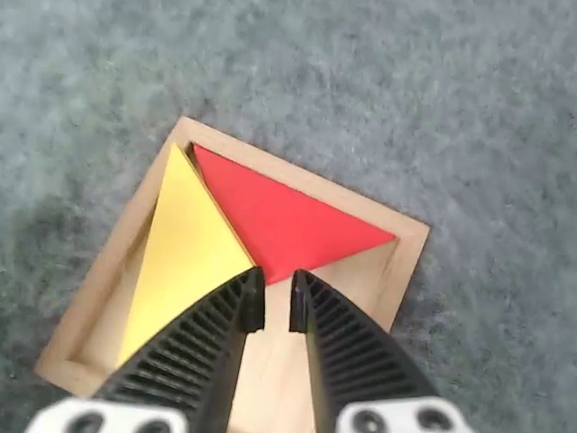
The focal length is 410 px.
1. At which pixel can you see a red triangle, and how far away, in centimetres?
(279, 222), 17.8 cm
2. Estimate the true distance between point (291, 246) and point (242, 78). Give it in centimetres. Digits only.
8.9
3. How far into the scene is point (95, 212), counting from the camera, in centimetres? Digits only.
19.0
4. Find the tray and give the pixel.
(409, 234)
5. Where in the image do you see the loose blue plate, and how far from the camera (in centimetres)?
not in frame
